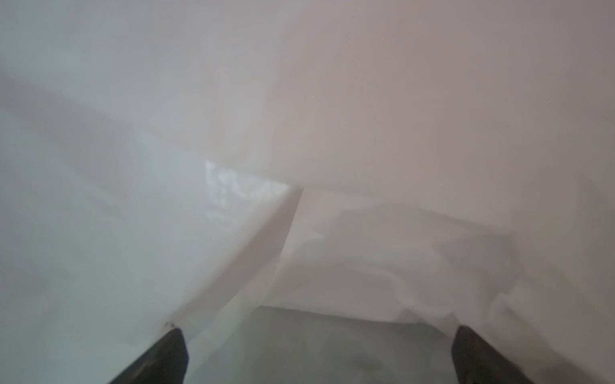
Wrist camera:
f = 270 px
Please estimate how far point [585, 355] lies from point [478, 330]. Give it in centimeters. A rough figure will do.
Approx. 3 centimeters
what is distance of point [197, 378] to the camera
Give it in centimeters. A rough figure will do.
Approx. 14 centimeters
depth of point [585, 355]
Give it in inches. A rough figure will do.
Approx. 4 inches
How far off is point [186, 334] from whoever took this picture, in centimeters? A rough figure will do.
Approx. 16 centimeters
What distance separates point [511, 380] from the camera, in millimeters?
Approx. 67 millimeters
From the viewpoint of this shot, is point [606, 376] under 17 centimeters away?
Yes
